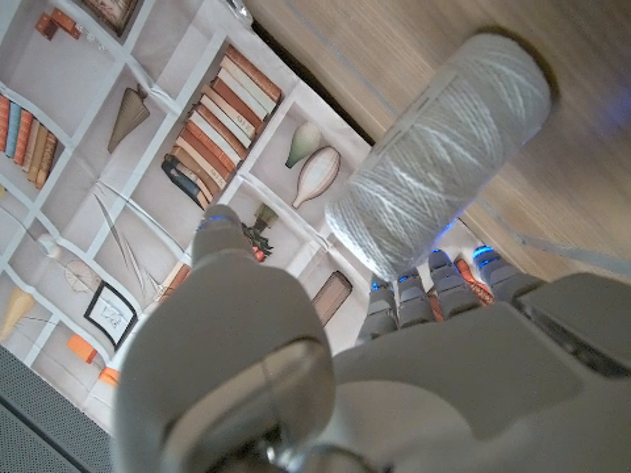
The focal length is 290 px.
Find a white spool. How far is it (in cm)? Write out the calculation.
Position in the image: (477, 112)
Edges: (400, 118), (480, 188)
Span in the image = sqrt((480 - 400)^2 + (188 - 118)^2) = 106 px
Real span ≈ 4.6 cm
Distance = focal length * real span / span in the image = 290 * 4.6 / 106 = 12.6 cm
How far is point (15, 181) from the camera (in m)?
0.610
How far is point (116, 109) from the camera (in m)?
0.569
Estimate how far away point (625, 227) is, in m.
0.155
